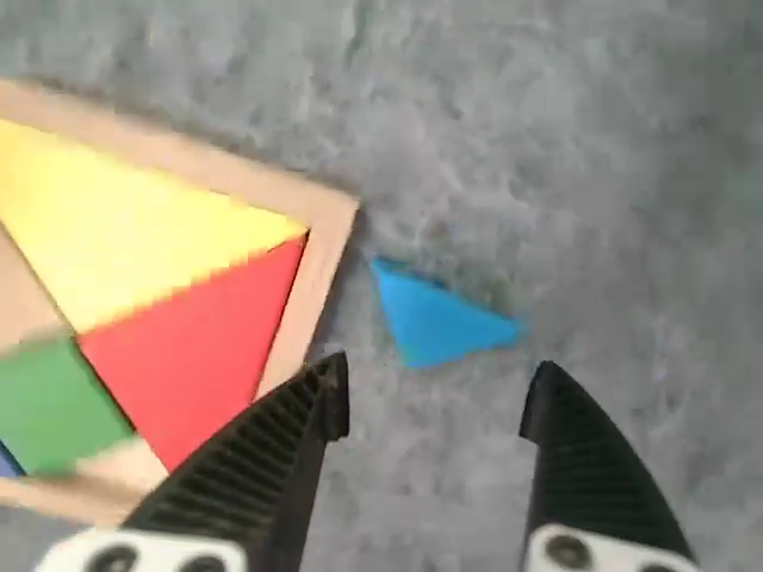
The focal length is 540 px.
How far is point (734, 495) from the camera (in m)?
0.18
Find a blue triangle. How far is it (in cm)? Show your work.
Location: (439, 321)
Edge pixels: (410, 366), (449, 290)
Size in the image = sqrt((449 - 410)**2 + (366 - 290)**2) = 85 px
True size ~ 2.5 cm
Depth = focal length * true size / size in the image = 540 * 2.5 / 85 = 15.9 cm
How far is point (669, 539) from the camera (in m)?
0.08
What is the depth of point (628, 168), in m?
0.15
